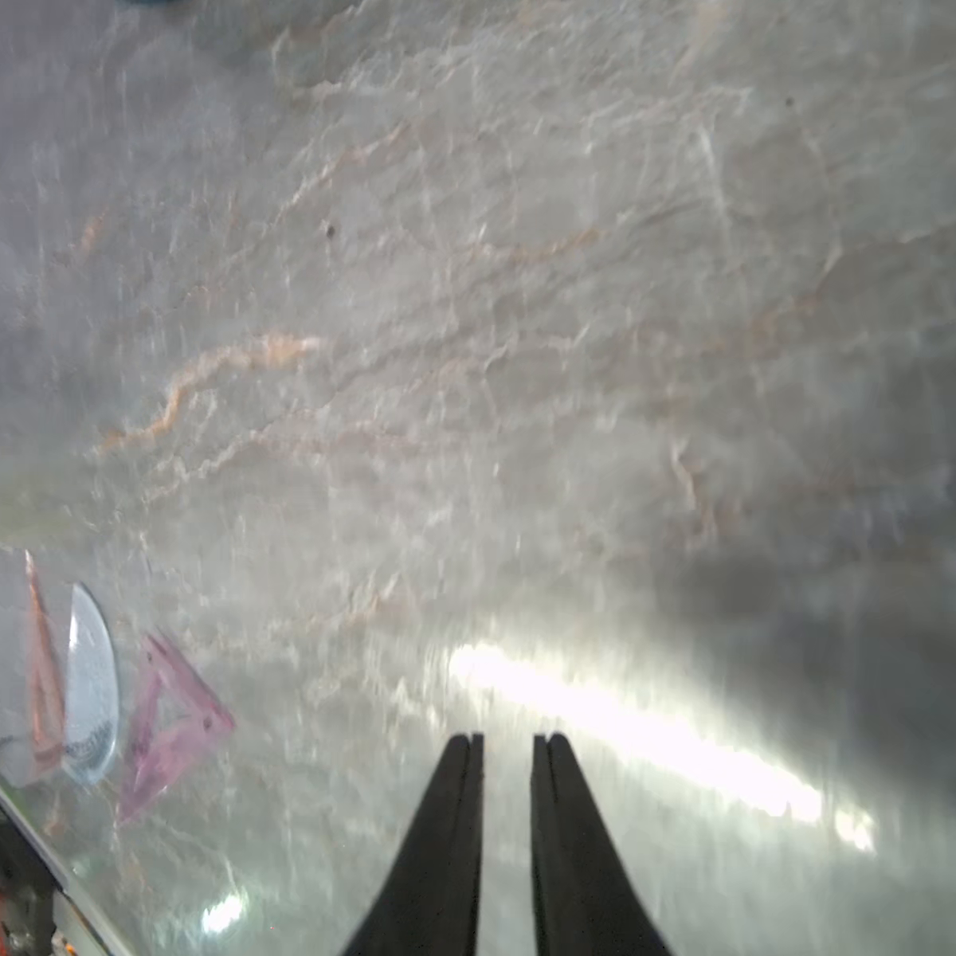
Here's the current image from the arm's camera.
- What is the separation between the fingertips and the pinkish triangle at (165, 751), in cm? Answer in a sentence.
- The pinkish triangle at (165, 751) sits 24.3 centimeters from the gripper's fingertips.
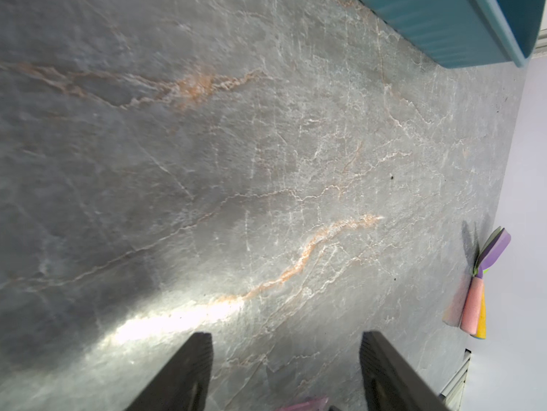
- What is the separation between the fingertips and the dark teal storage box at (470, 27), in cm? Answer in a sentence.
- The dark teal storage box at (470, 27) sits 21.5 centimeters from the gripper's fingertips.
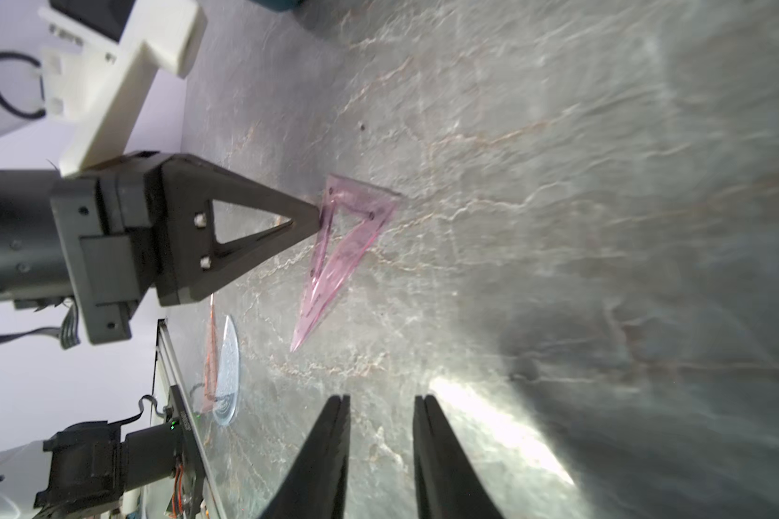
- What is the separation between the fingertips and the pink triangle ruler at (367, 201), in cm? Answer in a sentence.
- The pink triangle ruler at (367, 201) sits 10.0 centimeters from the gripper's fingertips.
